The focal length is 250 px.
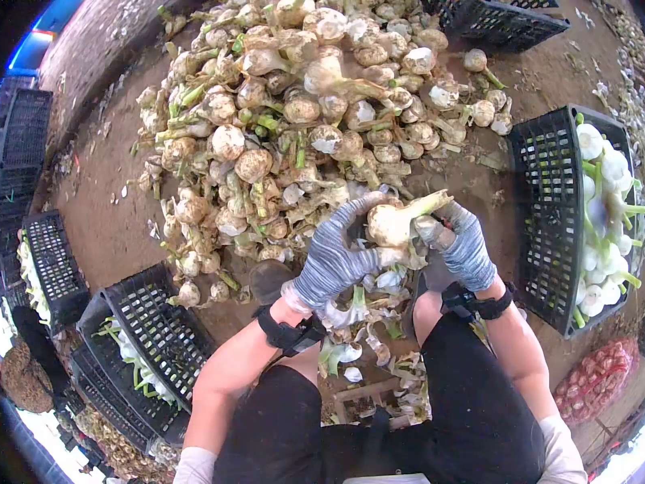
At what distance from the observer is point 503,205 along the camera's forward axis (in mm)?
452

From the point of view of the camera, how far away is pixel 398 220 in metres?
0.26

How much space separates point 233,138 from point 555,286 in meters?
0.63

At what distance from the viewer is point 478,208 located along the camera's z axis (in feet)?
1.55

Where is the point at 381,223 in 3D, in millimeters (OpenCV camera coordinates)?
(63, -20, 259)

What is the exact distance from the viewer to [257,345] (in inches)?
11.38

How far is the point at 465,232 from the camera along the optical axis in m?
0.24

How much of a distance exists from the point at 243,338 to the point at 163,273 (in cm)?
40.9

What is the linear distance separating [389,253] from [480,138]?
0.41 meters

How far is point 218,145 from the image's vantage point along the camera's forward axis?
0.997ft

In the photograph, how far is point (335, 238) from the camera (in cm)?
27.1

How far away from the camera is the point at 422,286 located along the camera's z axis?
467mm

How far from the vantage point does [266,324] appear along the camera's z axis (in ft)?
0.96

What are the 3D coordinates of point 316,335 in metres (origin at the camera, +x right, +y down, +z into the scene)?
(-0.010, 0.137, 0.344)

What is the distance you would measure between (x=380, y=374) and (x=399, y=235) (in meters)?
0.47

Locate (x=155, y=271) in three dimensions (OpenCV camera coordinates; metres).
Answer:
(-0.429, 0.073, 0.524)
